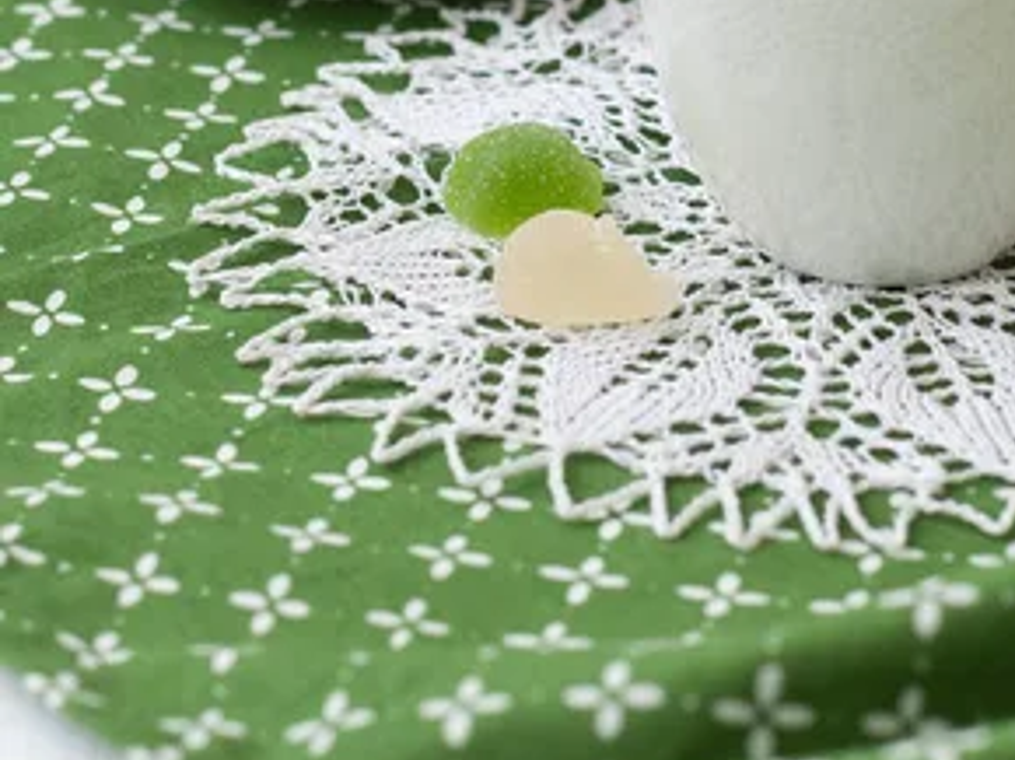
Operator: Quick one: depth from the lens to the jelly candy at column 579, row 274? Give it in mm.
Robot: approx. 674 mm
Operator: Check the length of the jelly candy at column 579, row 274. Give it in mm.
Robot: approx. 29 mm
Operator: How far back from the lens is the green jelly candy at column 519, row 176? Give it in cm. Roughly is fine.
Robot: approx. 69 cm
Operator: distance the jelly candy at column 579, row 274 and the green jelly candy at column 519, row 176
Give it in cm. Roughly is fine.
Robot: approx. 3 cm
